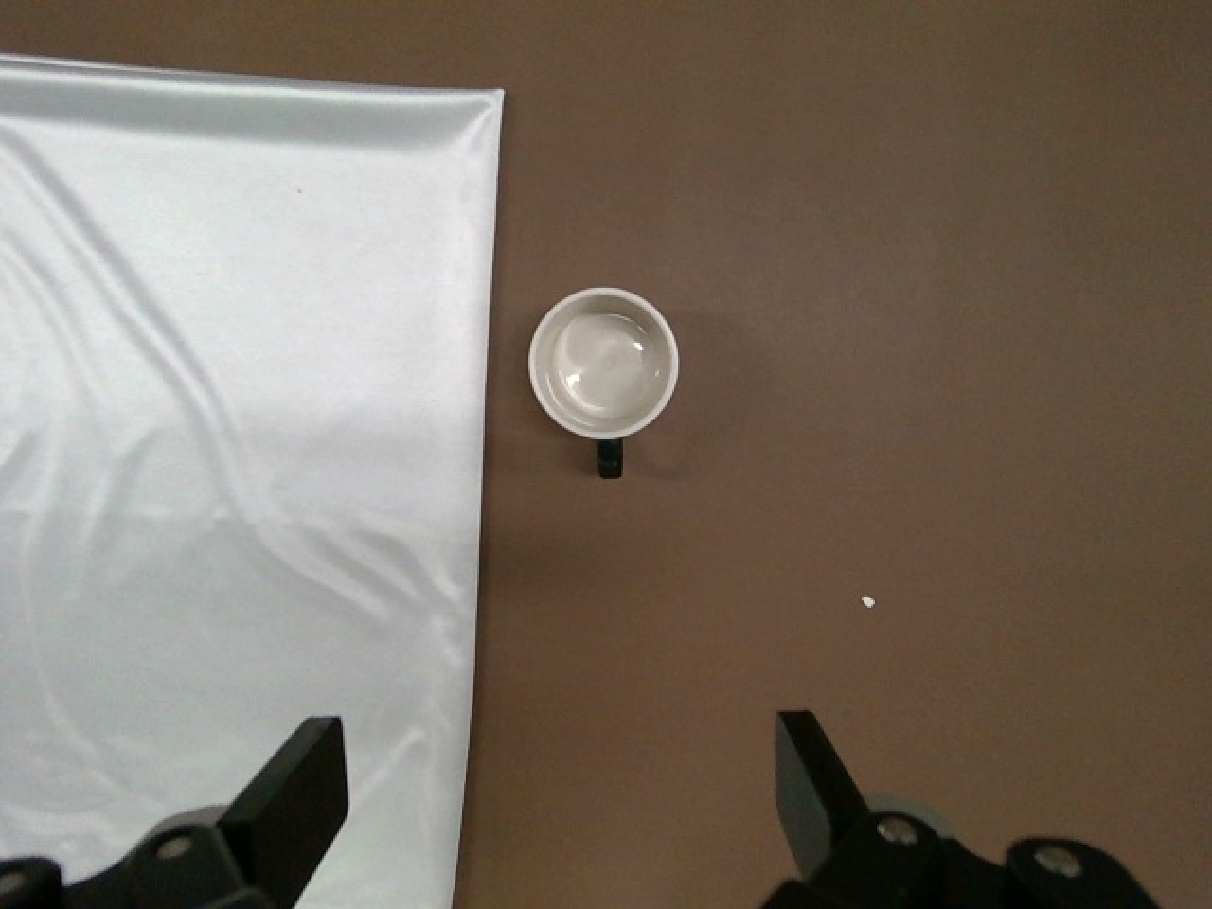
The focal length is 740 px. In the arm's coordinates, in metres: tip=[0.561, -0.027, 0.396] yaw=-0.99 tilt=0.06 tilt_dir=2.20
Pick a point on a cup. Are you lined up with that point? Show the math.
Cup: at (603, 349)
Spot straight below the gripper: (623, 474)
Offset right in the picture ≈ -0.014 m
Offset up in the picture ≈ 0.094 m
Picture right, in the arm's axes = (cos(yaw), sin(yaw)) = (cos(-0.99), sin(-0.99)) = (0.549, -0.836)
Picture up, in the arm's axes = (-sin(yaw), cos(yaw)) = (0.836, 0.549)
Move = offset right × picture right + offset up × picture up = -0.014 × (0.549, -0.836) + 0.094 × (0.836, 0.549) = (0.071, 0.063) m
Target = tip + move = (0.561, -0.027) + (0.071, 0.063) = (0.632, 0.036) m
Distance to move = √(0.071² + 0.063²) = 0.095 m
Lined up (within 0.02 m)? 0.095 ≥ 0.02, so no
